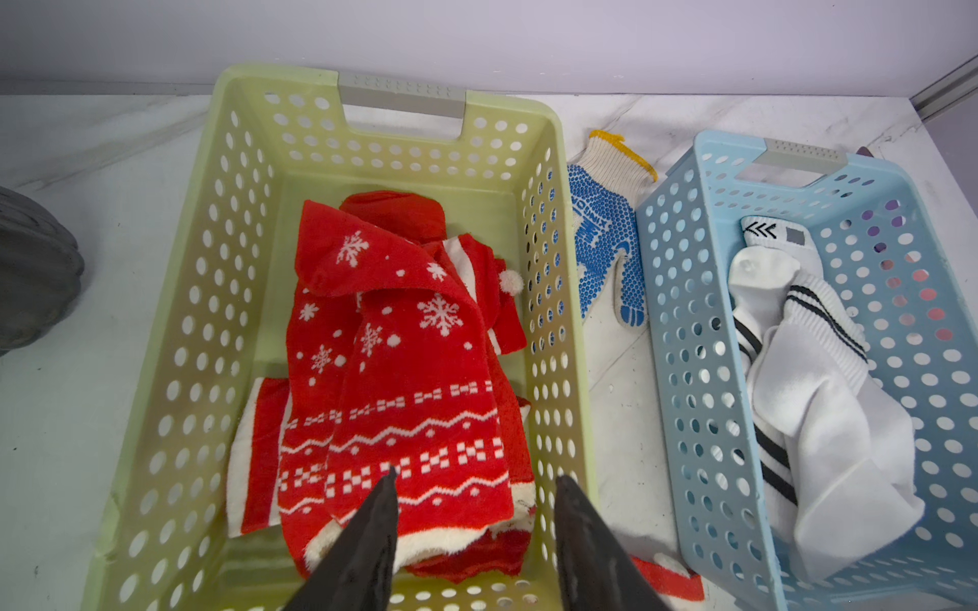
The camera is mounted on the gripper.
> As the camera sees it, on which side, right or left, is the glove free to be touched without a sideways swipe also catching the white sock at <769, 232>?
left
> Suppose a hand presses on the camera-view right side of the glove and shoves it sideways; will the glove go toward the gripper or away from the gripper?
toward the gripper
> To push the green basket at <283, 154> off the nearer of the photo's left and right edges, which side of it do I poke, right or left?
right
